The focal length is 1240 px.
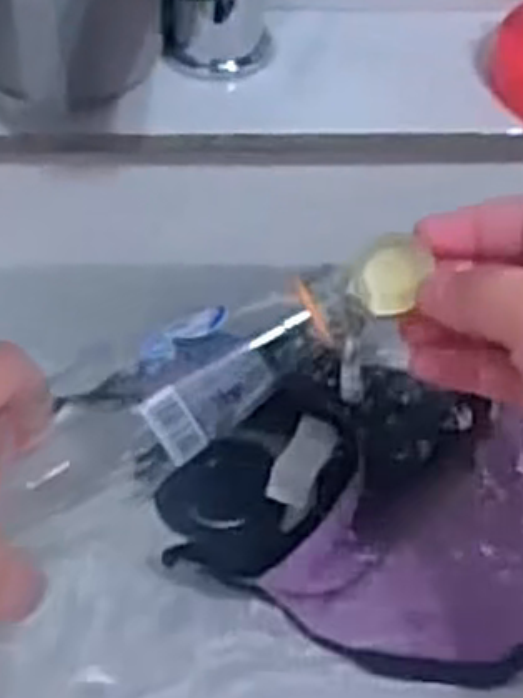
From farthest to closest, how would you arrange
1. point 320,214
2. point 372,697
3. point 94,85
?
point 320,214 > point 94,85 > point 372,697

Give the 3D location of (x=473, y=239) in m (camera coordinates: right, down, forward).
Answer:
(0.072, -0.037, 0.417)

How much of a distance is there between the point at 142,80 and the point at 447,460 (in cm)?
21.0

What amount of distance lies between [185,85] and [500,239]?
0.623 ft

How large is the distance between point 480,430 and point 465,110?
0.144 m

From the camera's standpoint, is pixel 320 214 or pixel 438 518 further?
pixel 320 214

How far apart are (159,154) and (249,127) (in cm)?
4.0

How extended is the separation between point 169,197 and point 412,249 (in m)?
0.232

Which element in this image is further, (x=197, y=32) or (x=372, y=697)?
(x=197, y=32)

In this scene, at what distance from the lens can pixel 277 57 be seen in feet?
1.816

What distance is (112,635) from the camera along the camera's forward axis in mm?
489

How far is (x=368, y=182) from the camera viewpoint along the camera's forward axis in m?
0.640

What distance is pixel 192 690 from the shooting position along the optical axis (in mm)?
470

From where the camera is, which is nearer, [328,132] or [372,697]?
[372,697]

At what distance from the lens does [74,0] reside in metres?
0.482

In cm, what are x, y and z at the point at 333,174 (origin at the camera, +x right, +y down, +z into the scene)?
(3.8, -9.1, 64.0)

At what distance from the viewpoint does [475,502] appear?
19.23 inches

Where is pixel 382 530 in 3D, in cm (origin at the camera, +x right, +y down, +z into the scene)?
(4.8, 7.2, 49.3)

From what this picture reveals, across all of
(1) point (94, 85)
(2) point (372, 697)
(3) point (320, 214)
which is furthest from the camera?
(3) point (320, 214)

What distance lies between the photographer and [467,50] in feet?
1.831

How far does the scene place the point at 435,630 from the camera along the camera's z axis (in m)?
0.474

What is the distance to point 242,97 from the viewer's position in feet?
1.779

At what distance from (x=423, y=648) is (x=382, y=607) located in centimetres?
2.2
